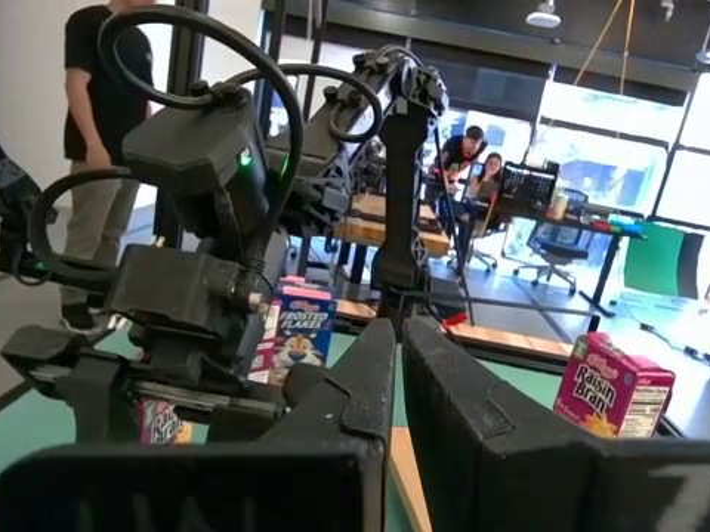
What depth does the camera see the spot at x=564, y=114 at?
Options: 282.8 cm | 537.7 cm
282.8 cm
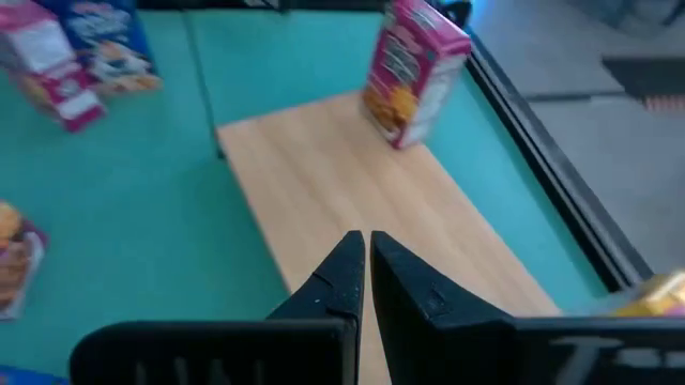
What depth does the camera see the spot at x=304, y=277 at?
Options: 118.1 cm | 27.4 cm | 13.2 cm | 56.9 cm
27.4 cm
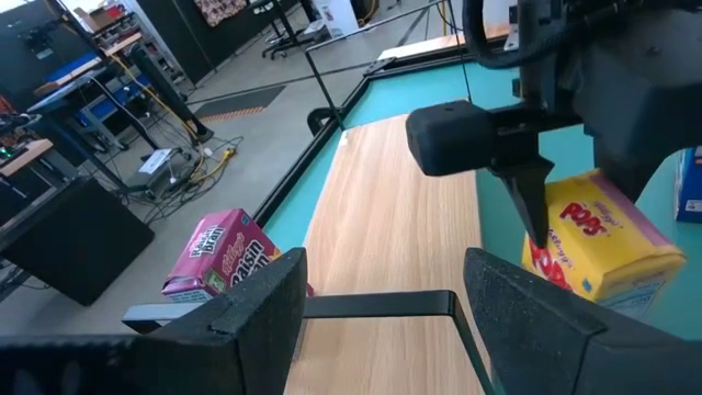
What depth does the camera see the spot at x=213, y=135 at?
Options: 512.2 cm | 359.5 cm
359.5 cm
